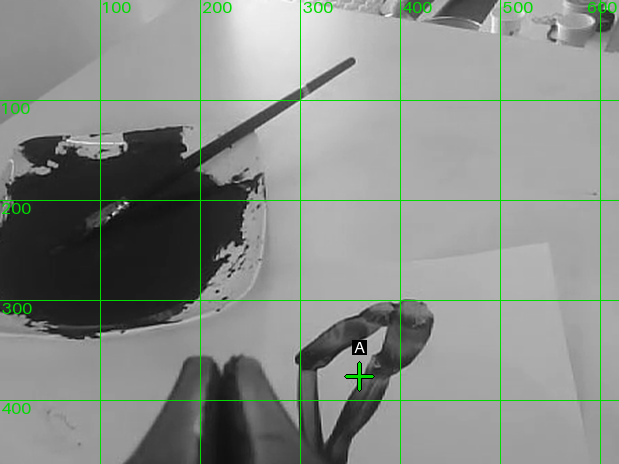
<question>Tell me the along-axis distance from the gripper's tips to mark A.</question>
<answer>approximately 260 mm</answer>
